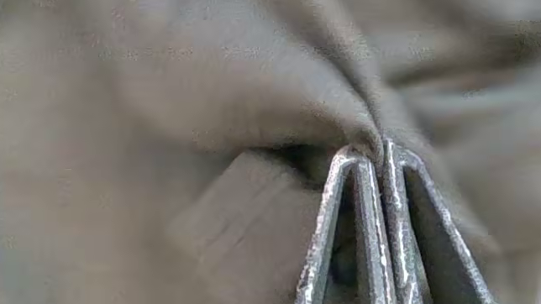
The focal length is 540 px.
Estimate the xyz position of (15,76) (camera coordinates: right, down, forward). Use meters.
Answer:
(-0.075, -0.022, 0.170)

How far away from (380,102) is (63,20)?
0.328 ft

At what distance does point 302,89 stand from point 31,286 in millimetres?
91

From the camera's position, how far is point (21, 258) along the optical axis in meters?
0.155

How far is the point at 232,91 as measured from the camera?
5.57 inches

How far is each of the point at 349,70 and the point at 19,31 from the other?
0.103 m

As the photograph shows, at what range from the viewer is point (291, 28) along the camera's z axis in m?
0.145

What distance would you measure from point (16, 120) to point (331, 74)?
0.095 meters

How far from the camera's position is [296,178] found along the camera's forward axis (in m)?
0.141

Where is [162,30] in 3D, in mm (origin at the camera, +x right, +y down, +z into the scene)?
(-29, -33, 153)

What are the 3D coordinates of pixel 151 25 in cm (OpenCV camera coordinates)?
(-3.3, -3.5, 15.5)

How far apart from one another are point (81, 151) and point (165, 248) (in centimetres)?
3.7

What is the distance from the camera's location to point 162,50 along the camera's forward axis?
15.2 cm

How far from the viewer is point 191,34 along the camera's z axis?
0.150 meters

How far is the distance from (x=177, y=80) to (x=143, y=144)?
0.068ft

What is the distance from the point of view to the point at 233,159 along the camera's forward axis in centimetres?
14.8

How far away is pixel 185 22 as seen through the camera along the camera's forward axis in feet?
0.498

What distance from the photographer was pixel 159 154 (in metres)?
0.153
